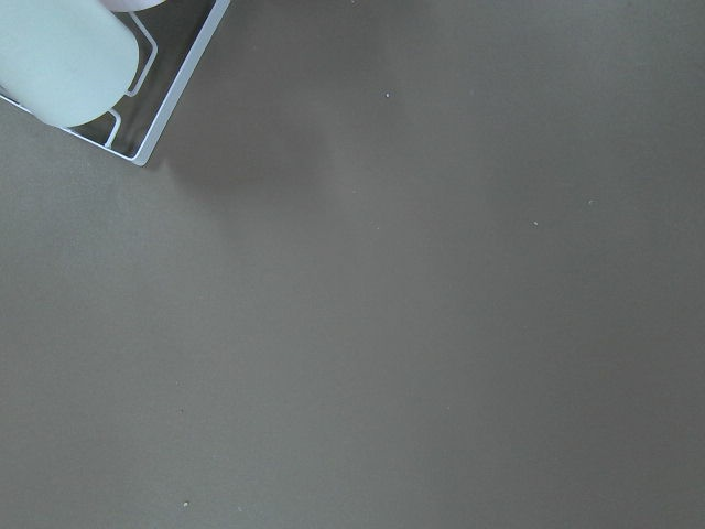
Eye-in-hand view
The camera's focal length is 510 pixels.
When you look at this photo, can you tell me which of the two, the point at <414, 359> or the point at <52, 25>, is positioned farther away from the camera that took it? Reply in plain English.
Answer: Farther: the point at <414, 359>
Could you estimate how far the point at <278, 267> is from the camera? Use cm. Reply in plain English.
Answer: 36.4 cm or so.
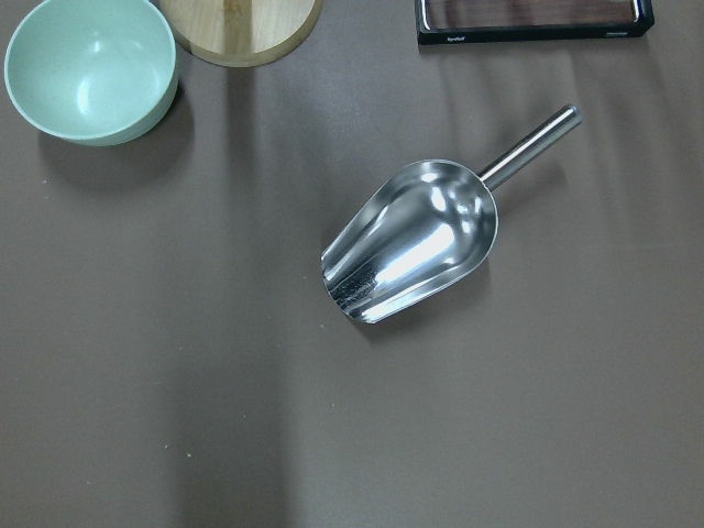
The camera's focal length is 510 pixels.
When you look at this photo, can you tell me which of the two, the point at <683, 125> or the point at <110, 494>, is positioned farther away from the camera that took it? Reply in plain English.
Answer: Farther: the point at <683, 125>
Could you estimate how far the point at <462, 314> is from the camera? Use cm. Reply in plain English.
Answer: 42.1 cm or so.
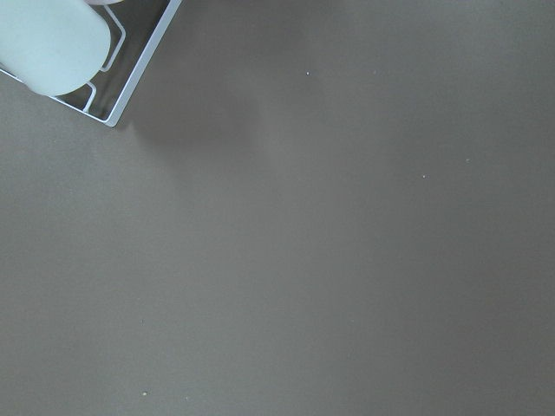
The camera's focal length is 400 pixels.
Could you estimate how far the point at <82, 311> is from the camera? Use cm. Reply in plain English.
Answer: 36.4 cm or so.
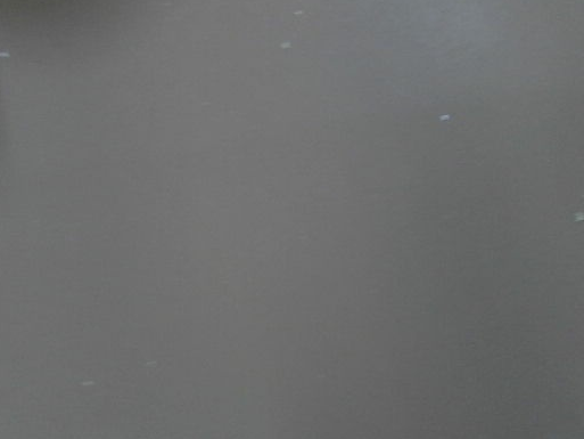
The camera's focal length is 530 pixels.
Could you estimate how far the point at <428, 324> is from the camera? Use cm. Reply in plain English.
Answer: 33.2 cm or so.
